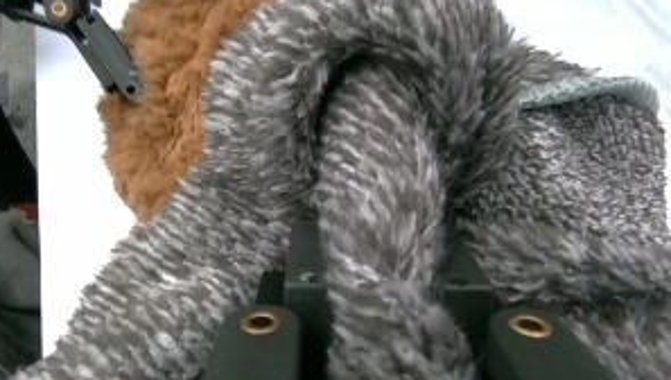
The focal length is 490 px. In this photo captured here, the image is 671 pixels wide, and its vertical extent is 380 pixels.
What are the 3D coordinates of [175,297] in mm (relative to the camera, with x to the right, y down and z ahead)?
(-30, 20, 91)

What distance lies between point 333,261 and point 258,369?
2.3 cm

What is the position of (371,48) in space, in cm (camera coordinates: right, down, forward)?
(0.6, -2.4, 8.4)

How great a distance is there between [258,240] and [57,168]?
231 mm

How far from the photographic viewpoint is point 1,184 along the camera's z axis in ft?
1.598

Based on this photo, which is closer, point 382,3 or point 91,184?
point 382,3

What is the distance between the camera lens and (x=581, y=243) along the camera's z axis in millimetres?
96

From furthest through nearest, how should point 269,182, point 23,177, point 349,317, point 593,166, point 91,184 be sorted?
point 23,177 > point 91,184 > point 593,166 > point 269,182 > point 349,317

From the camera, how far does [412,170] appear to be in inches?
3.20

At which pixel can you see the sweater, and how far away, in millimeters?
(405, 107), 84 millimeters

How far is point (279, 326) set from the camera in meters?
0.070

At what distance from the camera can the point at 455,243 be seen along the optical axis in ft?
0.306

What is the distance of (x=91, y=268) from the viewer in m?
0.239

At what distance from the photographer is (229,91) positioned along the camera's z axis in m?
0.093

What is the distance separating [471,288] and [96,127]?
274 mm

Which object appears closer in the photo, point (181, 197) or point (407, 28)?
point (407, 28)

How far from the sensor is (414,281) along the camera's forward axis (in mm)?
75

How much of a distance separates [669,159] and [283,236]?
225 mm
